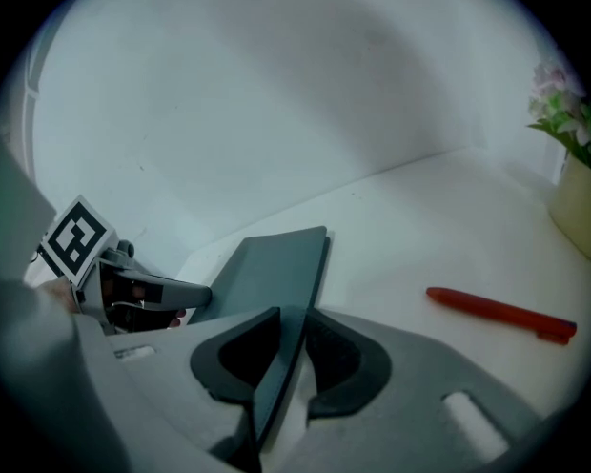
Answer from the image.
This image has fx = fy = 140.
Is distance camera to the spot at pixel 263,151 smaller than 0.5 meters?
Yes
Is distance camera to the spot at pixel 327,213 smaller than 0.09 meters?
No
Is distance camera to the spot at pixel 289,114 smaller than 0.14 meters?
No
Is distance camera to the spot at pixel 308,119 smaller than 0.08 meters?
No
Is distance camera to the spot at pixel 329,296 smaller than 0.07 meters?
No
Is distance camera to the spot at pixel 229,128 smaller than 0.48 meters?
Yes
